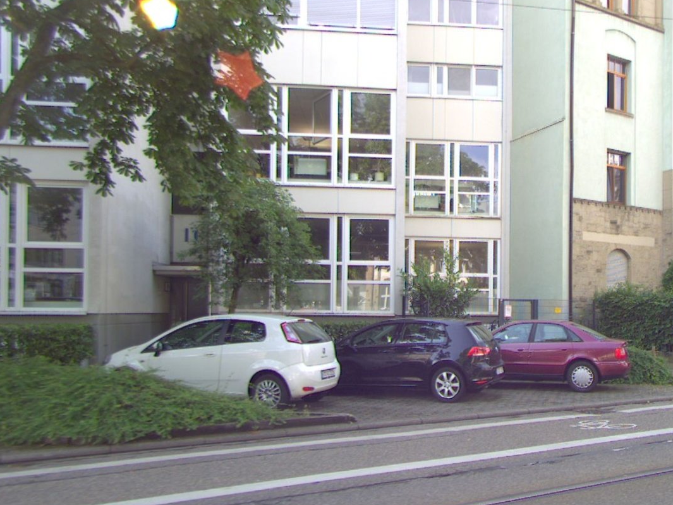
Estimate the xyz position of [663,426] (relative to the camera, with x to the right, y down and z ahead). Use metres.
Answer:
(4.20, 2.15, 7.33)

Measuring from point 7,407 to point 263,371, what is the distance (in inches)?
126

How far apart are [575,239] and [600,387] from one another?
10939mm

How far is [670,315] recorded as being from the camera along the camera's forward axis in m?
16.6

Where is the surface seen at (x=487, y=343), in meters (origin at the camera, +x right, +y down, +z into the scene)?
(2.69, 1.55, 10.79)

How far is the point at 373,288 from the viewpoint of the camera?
19090mm

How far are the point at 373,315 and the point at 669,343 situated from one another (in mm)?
9081

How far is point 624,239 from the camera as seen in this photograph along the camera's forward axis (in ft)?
73.6

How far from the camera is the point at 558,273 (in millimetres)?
21074

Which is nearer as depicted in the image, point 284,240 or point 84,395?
point 84,395

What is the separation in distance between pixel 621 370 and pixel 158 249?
13.7 m

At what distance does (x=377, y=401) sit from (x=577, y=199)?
47.6ft

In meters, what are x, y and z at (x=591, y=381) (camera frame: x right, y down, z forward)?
(5.34, 2.59, 12.29)

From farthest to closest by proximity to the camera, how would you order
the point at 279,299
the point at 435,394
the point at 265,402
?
the point at 279,299 > the point at 435,394 > the point at 265,402

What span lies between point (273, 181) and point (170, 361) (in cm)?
738

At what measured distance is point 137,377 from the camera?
8.51 metres

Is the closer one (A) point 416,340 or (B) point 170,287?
(A) point 416,340

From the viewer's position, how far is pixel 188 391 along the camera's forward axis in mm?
8489

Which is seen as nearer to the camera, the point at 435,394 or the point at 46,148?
the point at 435,394

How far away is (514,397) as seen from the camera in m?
10.4

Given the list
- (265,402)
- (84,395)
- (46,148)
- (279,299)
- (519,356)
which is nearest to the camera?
(84,395)

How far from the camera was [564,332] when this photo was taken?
12.1 meters

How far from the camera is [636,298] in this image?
18121 millimetres
